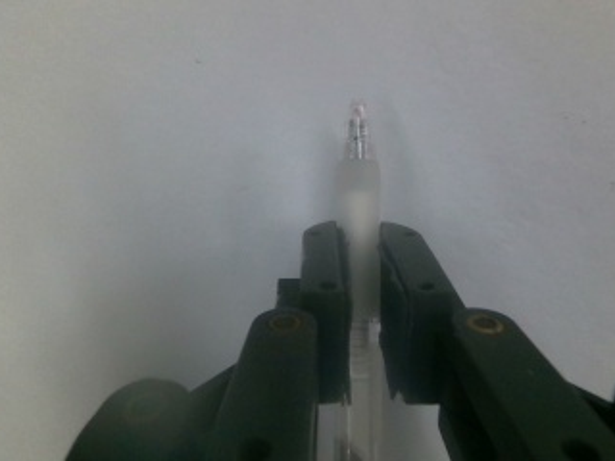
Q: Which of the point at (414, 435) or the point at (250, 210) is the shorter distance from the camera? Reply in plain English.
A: That would be the point at (414, 435).
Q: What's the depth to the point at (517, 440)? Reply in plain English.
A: 0.047 meters or so.
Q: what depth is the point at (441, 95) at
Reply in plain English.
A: Somewhere near 0.130 meters.
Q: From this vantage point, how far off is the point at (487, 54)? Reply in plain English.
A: Approximately 0.131 meters.
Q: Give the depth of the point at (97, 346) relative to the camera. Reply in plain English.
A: Depth: 0.126 meters.
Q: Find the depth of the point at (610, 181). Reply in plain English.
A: It's roughly 0.124 meters from the lens.
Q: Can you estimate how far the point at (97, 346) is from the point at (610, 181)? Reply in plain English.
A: It comes to 0.163 meters.
